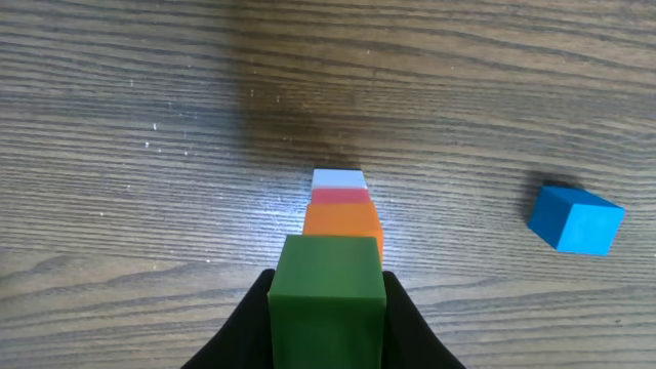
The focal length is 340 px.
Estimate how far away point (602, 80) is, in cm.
16.4
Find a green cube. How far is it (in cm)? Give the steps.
Location: (326, 293)
Endpoints: (269, 302), (385, 302)
Span in the image = 385 − 269 = 116 px
Real span ≈ 2.8 cm
Depth = focal length × real span / span in the image = 340 × 2.8 / 116 = 8.2 cm
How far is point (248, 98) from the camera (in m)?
0.168
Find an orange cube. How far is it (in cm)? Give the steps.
Location: (333, 219)
Endpoints: (307, 207), (383, 234)
Span in the image = √((383 − 307)² + (234 − 207)²) = 81 px
Real span ≈ 3.0 cm
Depth = focal length × real span / span in the image = 340 × 3.0 / 81 = 12.6 cm
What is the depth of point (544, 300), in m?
0.206
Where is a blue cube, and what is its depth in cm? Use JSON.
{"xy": [575, 221], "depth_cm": 16.0}
